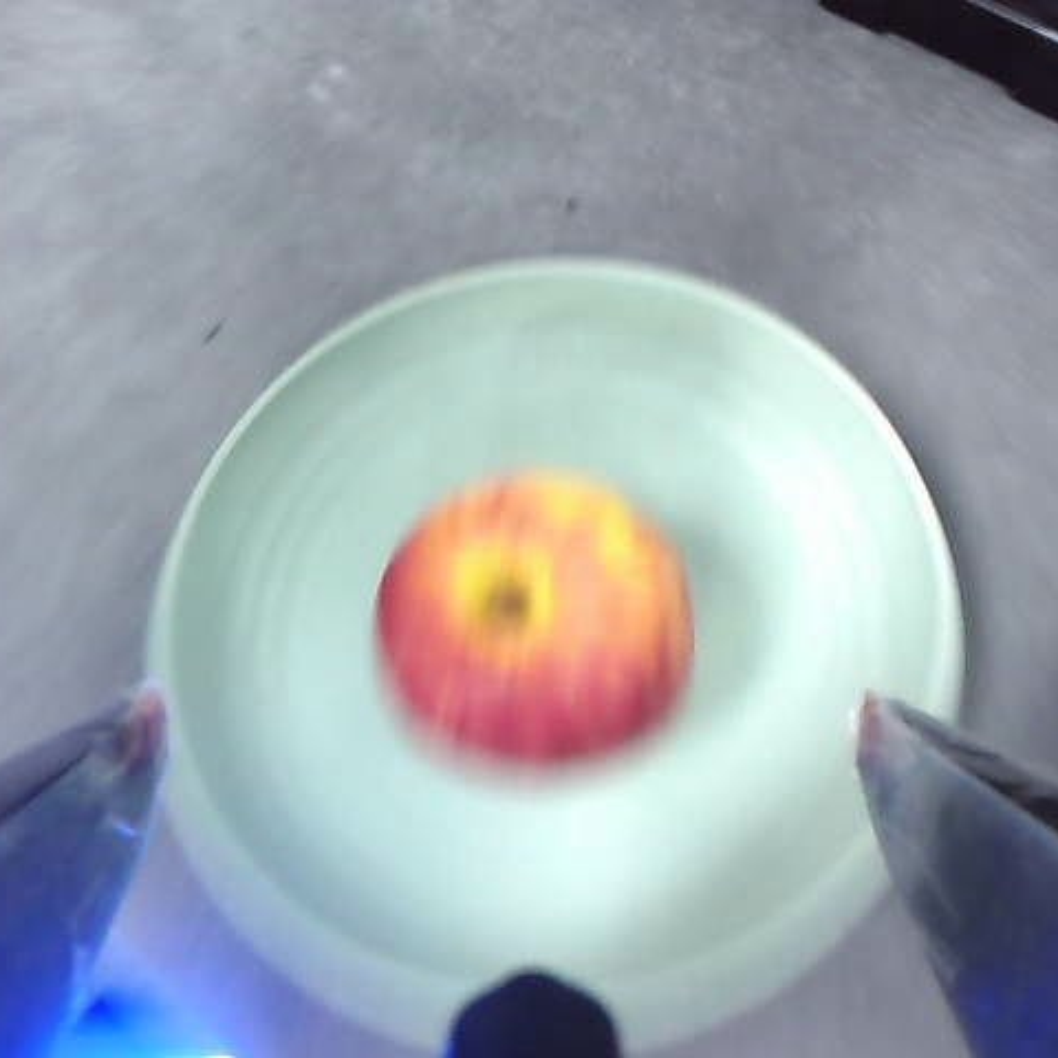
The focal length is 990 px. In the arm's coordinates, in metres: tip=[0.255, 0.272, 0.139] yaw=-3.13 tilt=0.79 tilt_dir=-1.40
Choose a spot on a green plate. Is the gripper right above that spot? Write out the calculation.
Green plate: at (679, 871)
Going straight down, the gripper lands at: (590, 827)
Error right in the picture ≈ 0.021 m
Error up in the picture ≈ -0.010 m
Picture right, in the arm's axes = (cos(yaw), sin(yaw)) = (cos(-3.13), sin(-3.13)) = (-1.000, -0.012)
Picture up, in the arm's axes = (-sin(yaw), cos(yaw)) = (0.012, -1.000)
Move = error right × picture right + error up × picture up = 0.021 × (-1.000, -0.012) + (-0.010) × (0.012, -1.000) = (-0.021, 0.010) m
New position = tip + move = (0.255, 0.272) + (-0.021, 0.010) = (0.234, 0.282) m
Length of the move = √((-0.021)² + 0.010²) = 0.023 m
Lined up (within 0.02 m)? 0.023 ≥ 0.02, so no
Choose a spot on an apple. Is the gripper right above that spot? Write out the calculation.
Apple: at (532, 600)
Going straight down, the gripper lands at: (590, 827)
Error right in the picture ≈ -0.006 m
Error up in the picture ≈ 0.037 m
Picture right, in the arm's axes = (cos(yaw), sin(yaw)) = (cos(-3.13), sin(-3.13)) = (-1.000, -0.012)
Picture up, in the arm's axes = (-sin(yaw), cos(yaw)) = (0.012, -1.000)
Move = error right × picture right + error up × picture up = -0.006 × (-1.000, -0.012) + 0.037 × (0.012, -1.000) = (0.006, -0.037) m
New position = tip + move = (0.255, 0.272) + (0.006, -0.037) = (0.261, 0.235) m
Length of the move = √(0.006² + (-0.037)²) = 0.037 m
Lined up (within 0.02 m)? 0.037 ≥ 0.02, so no
